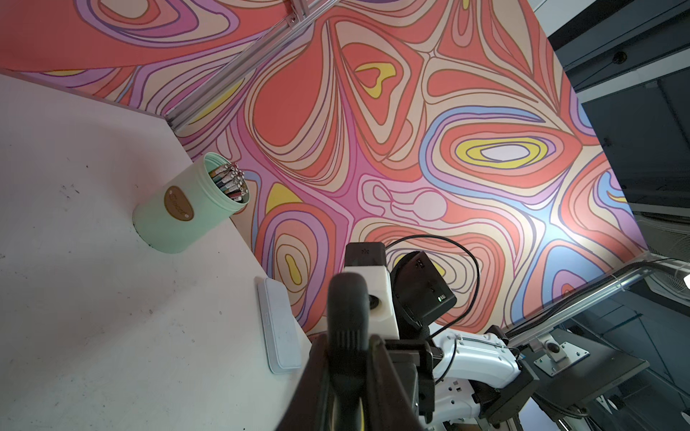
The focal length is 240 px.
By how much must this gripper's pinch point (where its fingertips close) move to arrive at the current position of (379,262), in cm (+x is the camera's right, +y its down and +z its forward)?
(2.5, -1.4, 8.9)

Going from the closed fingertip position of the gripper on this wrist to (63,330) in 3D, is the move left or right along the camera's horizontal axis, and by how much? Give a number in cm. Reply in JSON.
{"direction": "left", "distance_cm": 30.7}

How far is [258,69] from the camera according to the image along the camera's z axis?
66.7 cm

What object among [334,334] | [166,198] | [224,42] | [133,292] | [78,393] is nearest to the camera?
[334,334]

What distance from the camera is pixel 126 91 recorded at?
527mm

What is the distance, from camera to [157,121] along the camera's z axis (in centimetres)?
59.3

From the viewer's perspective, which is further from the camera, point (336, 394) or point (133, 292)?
point (133, 292)

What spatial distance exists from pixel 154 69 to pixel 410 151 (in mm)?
629

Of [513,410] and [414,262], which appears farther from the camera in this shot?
[513,410]

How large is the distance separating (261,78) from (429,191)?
553 millimetres

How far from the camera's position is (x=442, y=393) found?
426 mm

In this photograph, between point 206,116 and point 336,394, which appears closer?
point 336,394

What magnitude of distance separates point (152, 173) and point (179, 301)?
0.26m

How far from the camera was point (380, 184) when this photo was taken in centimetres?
67.7

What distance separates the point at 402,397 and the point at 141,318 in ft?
1.36

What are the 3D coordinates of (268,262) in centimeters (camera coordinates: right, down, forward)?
(-23.5, 14.3, 72.9)

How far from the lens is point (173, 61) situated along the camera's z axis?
0.54m

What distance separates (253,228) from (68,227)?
0.42 metres

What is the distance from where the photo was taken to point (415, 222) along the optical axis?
0.69 metres

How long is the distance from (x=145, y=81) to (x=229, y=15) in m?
0.23

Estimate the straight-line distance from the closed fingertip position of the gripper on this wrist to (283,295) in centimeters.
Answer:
57.6

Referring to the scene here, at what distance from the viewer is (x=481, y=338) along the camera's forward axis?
0.41 m

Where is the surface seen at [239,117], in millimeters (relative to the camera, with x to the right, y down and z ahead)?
(-304, -253, 685)

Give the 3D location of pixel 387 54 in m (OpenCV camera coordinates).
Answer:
(0.111, -0.393, 0.640)

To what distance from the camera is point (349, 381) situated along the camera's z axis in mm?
80

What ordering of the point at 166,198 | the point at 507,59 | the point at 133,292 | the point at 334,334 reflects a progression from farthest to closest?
the point at 507,59 > the point at 166,198 > the point at 133,292 > the point at 334,334

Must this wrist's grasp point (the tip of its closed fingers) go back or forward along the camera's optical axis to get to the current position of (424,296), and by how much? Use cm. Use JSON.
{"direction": "forward", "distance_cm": 17.0}
